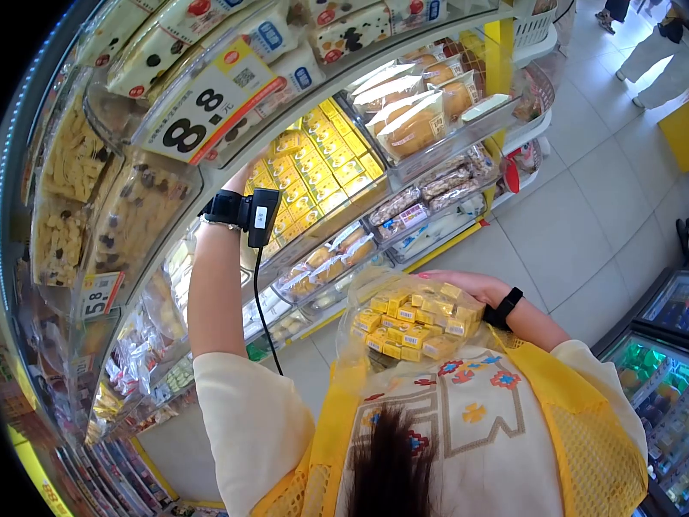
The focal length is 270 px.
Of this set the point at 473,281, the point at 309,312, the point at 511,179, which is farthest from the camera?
the point at 309,312

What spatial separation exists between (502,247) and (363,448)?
129.2cm

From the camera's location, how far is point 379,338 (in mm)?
349

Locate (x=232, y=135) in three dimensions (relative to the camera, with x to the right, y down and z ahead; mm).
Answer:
(-91, -97, 181)

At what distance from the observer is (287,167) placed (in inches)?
15.36

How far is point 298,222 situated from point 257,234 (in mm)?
90

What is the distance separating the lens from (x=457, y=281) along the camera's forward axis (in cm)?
38.9

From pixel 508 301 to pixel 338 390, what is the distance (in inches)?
10.99

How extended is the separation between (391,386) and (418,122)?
30.2 centimetres

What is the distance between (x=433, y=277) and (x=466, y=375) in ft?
0.641

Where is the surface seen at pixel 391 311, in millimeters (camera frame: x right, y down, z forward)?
(67, 77, 374)

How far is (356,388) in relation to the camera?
0.939 ft

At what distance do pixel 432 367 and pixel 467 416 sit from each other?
0.111 meters

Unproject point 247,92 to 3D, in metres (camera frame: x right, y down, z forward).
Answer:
(-0.069, -0.112, 0.145)

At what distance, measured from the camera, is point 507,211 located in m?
1.172

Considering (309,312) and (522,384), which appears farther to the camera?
(309,312)

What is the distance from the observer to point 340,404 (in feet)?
0.861

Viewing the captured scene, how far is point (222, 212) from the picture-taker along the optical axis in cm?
26.7

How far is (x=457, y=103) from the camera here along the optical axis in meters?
0.333

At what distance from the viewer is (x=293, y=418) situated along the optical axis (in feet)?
0.843

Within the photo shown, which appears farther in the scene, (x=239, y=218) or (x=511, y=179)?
(x=511, y=179)

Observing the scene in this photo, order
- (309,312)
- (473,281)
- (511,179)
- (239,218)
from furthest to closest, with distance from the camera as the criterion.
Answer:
1. (309,312)
2. (511,179)
3. (473,281)
4. (239,218)
